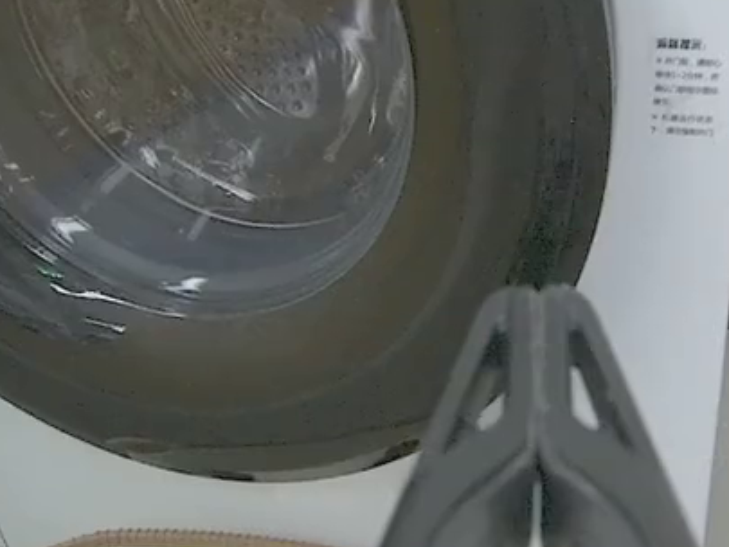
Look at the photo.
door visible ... 1.
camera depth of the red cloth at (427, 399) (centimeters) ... Not in view.
